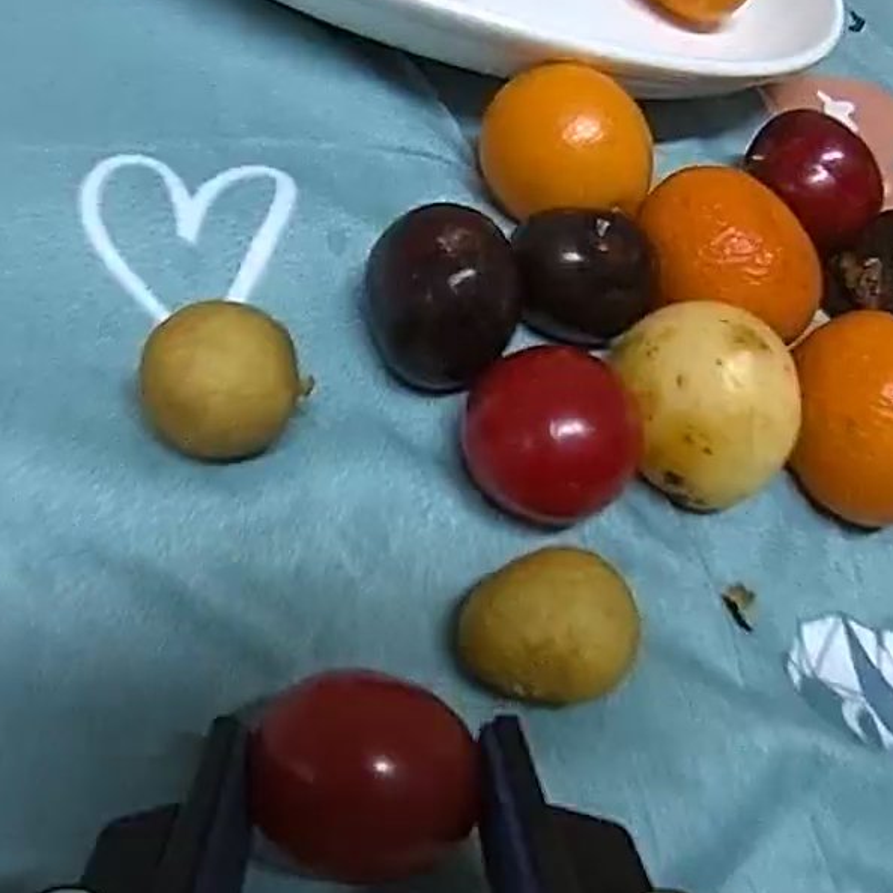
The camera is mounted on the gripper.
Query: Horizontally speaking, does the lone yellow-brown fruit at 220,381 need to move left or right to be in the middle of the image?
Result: right
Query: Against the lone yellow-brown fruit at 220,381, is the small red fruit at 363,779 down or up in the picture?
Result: down
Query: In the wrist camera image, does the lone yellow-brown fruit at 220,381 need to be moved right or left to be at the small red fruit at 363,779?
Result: right
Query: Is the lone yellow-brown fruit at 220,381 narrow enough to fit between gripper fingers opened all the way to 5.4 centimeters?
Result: Yep
